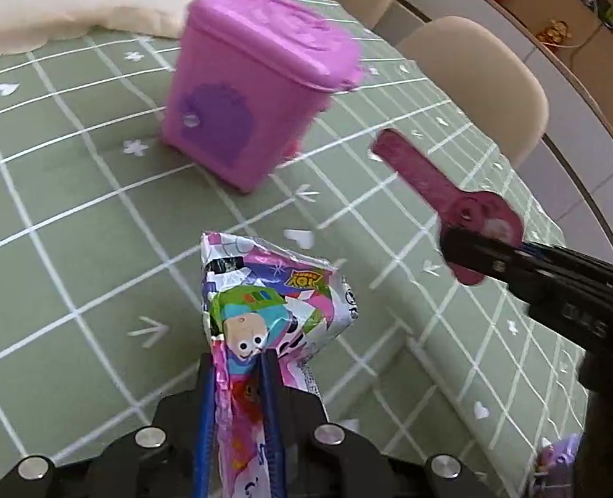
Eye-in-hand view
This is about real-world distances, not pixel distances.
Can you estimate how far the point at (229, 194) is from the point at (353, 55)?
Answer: 10.4 cm
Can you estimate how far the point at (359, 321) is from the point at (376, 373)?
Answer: 3.0 cm
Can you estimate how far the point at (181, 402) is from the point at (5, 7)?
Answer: 28.9 cm
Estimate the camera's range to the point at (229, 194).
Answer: 20.9 cm
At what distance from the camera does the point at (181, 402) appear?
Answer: 8.7 cm
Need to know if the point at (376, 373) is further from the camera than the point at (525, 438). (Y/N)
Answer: N
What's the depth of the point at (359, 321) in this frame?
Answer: 20.7 cm
